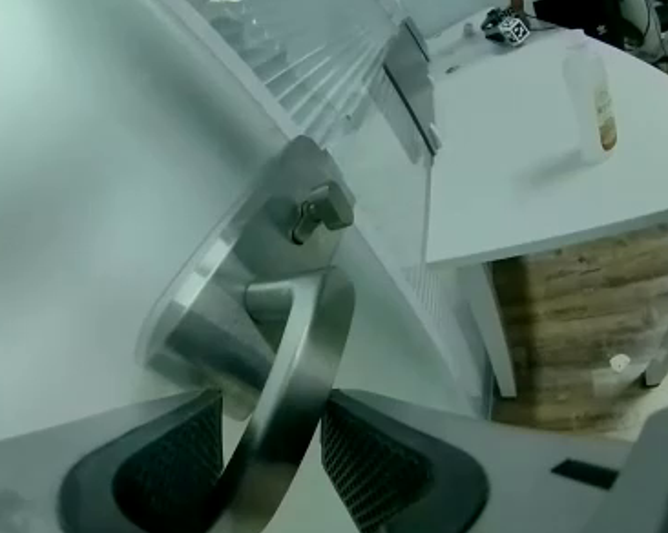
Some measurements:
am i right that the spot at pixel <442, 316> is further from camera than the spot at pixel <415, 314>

yep

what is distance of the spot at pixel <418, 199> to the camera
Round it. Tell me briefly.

Maybe 54 cm.

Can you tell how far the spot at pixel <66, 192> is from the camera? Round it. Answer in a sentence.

Its depth is about 12 cm.

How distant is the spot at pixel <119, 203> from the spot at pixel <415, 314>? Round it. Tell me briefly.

approx 41 cm

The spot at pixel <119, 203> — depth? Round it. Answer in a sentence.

The spot at pixel <119, 203> sits about 15 cm away.

